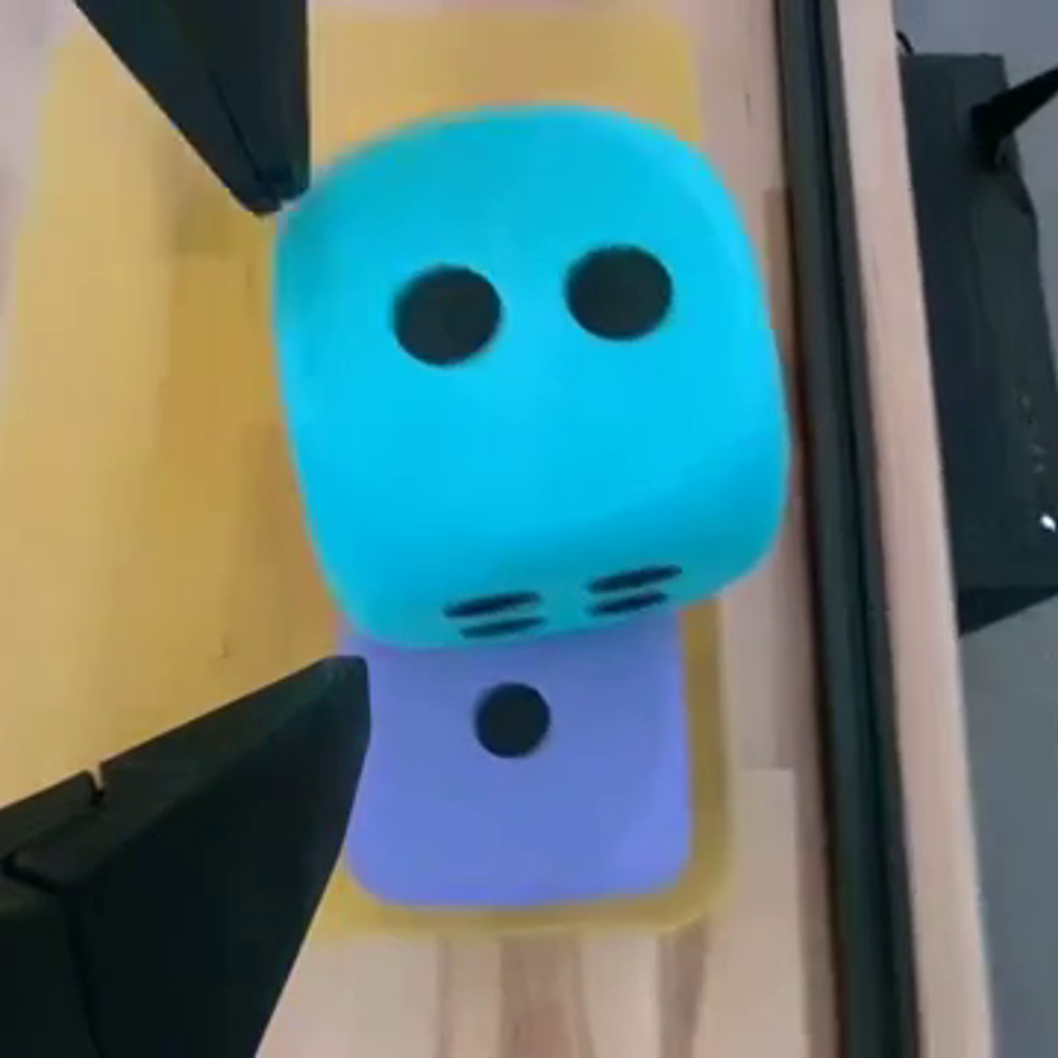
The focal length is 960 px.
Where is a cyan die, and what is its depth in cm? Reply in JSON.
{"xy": [533, 395], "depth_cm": 14.7}
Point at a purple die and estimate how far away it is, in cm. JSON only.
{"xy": [521, 803], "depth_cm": 20.9}
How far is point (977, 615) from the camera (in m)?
0.69
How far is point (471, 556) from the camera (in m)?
0.15
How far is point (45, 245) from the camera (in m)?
0.33
